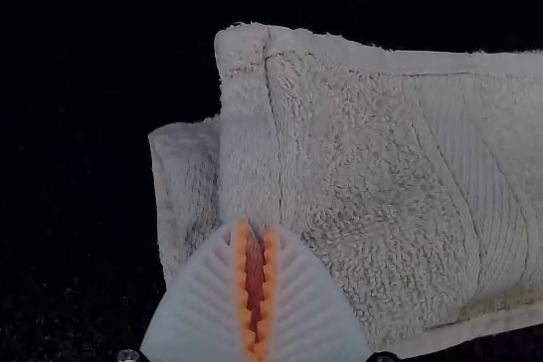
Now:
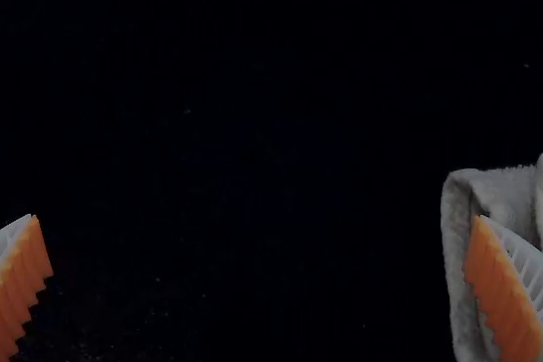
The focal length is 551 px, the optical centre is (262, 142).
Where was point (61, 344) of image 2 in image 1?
out of view
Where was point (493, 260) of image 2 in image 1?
on the gripper
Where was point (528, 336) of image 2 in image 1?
on the gripper
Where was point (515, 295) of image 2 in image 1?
on the gripper
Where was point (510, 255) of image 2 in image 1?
on the gripper
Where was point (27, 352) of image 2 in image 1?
out of view
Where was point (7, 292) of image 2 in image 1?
on the gripper
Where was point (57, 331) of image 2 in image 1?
out of view
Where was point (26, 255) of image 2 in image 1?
on the gripper
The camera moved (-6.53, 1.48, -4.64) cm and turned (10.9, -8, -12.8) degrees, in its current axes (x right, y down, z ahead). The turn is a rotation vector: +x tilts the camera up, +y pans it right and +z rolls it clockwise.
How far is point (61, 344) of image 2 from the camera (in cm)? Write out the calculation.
In image 1: out of view, so can't triangulate
Estimated depth: about 19.1 cm
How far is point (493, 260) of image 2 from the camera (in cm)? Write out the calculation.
In image 1: it moves with the camera, so can't triangulate
Estimated depth: about 10.6 cm
